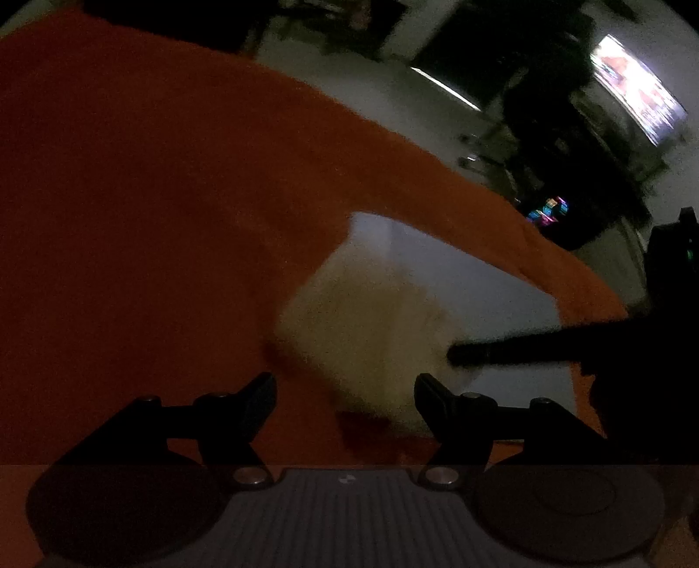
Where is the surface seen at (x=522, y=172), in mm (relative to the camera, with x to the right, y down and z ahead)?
(1041, -783, 1611)

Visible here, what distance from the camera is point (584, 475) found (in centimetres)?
4.9

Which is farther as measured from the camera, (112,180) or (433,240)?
(433,240)

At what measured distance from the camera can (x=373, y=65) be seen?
6.165 feet

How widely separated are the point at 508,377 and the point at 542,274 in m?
0.316

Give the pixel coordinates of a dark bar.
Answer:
(516, 351)

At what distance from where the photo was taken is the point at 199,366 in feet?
0.726

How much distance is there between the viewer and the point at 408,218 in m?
0.416

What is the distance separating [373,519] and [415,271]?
335mm

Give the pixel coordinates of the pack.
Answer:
(371, 331)

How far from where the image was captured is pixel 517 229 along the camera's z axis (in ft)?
1.899

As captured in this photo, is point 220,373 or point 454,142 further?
point 454,142

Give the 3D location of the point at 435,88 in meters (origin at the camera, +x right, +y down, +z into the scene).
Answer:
(0.740, -1.806, 2.199)

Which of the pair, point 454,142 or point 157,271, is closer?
point 157,271

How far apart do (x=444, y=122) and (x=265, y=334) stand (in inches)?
83.92

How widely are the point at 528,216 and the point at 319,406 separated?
1470 mm

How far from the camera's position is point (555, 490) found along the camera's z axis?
47 millimetres

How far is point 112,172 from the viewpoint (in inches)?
9.41

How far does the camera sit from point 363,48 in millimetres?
1920

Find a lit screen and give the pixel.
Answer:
(638, 88)
